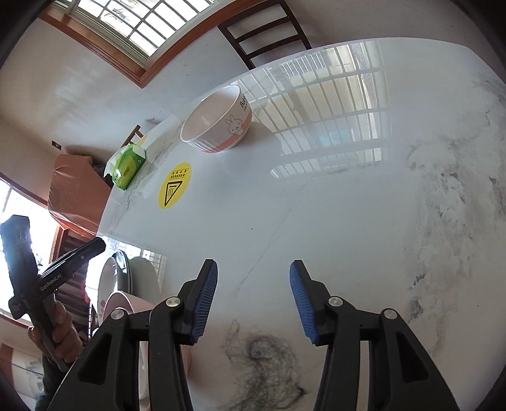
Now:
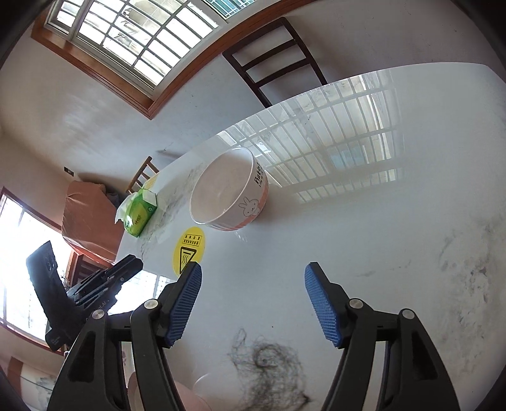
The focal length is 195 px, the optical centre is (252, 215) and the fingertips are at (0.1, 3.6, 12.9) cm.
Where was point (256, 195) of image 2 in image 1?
[241, 116]
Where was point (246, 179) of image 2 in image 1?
[232, 102]
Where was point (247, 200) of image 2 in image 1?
[232, 118]
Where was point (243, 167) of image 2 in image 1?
[230, 102]
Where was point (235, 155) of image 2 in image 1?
[224, 92]
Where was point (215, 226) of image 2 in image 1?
[203, 142]
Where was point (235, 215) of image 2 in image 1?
[221, 131]
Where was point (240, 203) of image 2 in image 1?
[226, 119]
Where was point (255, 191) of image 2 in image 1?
[239, 112]
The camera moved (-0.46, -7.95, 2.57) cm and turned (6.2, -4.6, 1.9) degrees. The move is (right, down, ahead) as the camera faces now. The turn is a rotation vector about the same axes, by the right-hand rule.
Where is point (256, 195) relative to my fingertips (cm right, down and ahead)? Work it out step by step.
Match in image 1: (241, 116)
Lens distortion: too large to triangulate
Depth by eye: about 21.6 cm
Right of the camera = (x - centre x) * depth / focal length = (256 - 252) * 21.6 / 195 = 0.4 cm
Down from the camera = (y - centre y) * depth / focal length = (195 - 215) * 21.6 / 195 = -2.2 cm
Offset = (right, down, depth) - fingertips = (0.4, -2.2, 21.6) - (0.1, 3.6, 12.9) = (0.3, -5.8, 8.7) cm
Between the fingers? no
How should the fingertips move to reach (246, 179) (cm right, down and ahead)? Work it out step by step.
Match in image 1: (232, 102)
Lens distortion: too large to triangulate
Depth by eye: about 27.6 cm
Right of the camera = (x - centre x) * depth / focal length = (246 - 252) * 27.6 / 195 = -0.8 cm
Down from the camera = (y - centre y) * depth / focal length = (179 - 215) * 27.6 / 195 = -5.1 cm
Offset = (right, down, depth) - fingertips = (-0.8, -5.1, 27.6) - (0.1, 3.6, 12.9) = (-0.9, -8.7, 14.7) cm
Between the fingers? no
